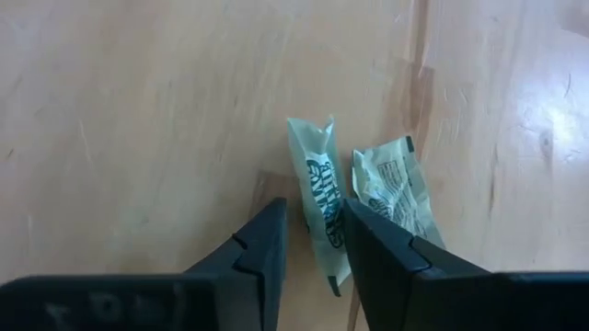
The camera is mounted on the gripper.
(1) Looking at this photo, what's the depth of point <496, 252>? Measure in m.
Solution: 0.121m
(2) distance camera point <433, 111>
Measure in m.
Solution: 0.128m
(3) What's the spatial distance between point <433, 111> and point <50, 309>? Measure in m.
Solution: 0.135m
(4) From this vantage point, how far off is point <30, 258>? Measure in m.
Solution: 0.091m
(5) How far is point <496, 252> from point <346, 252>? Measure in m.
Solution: 0.066m
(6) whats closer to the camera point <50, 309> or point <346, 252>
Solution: point <50, 309>
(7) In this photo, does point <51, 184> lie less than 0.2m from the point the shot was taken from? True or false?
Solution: true
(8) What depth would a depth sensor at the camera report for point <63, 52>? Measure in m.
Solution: 0.104m
